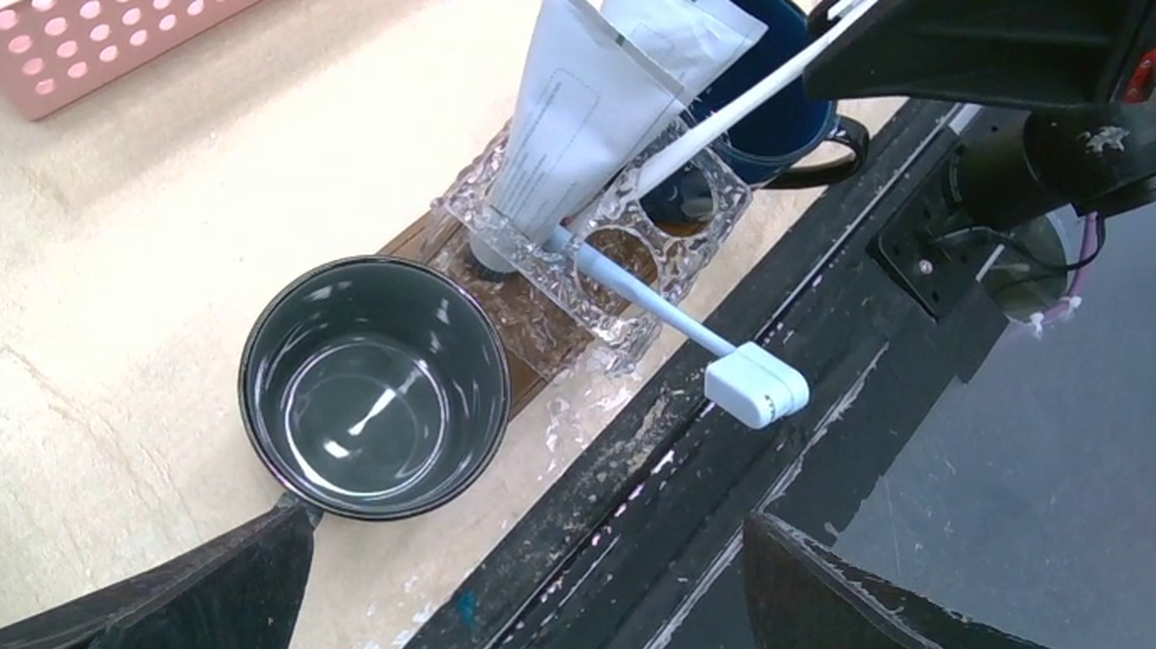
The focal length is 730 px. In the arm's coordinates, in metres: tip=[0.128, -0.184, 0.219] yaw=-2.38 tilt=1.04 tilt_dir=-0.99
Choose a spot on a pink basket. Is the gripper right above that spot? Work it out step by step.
Pink basket: pixel (54, 49)
Going straight down, the gripper lands at: (405, 528)
Gap right in the image ≈ -0.154 m
Gap up in the image ≈ 0.188 m
Image right, in the arm's axes = (cos(yaw), sin(yaw)) = (cos(-2.38), sin(-2.38)) = (-0.724, -0.690)
Image up, in the arm's axes = (-sin(yaw), cos(yaw)) = (0.690, -0.724)
Move = gap right × image right + gap up × image up = -0.154 × (-0.724, -0.690) + 0.188 × (0.690, -0.724) = (0.241, -0.030) m
Goal = tip + move = (0.128, -0.184) + (0.241, -0.030) = (0.369, -0.214) m
Length of the move = √(0.241² + (-0.030)²) = 0.243 m
Lined up (within 0.02 m)? 0.243 ≥ 0.02, so no
